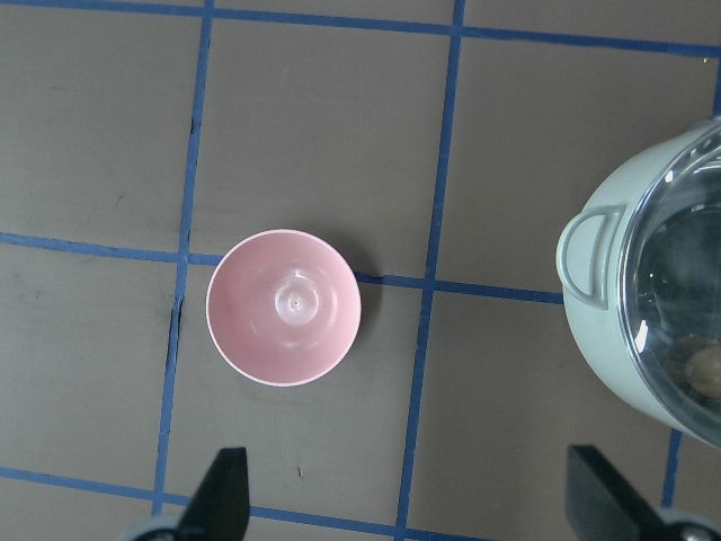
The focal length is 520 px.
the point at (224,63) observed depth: 0.504 metres.
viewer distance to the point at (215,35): 0.504 metres.
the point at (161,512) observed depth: 0.514 metres.
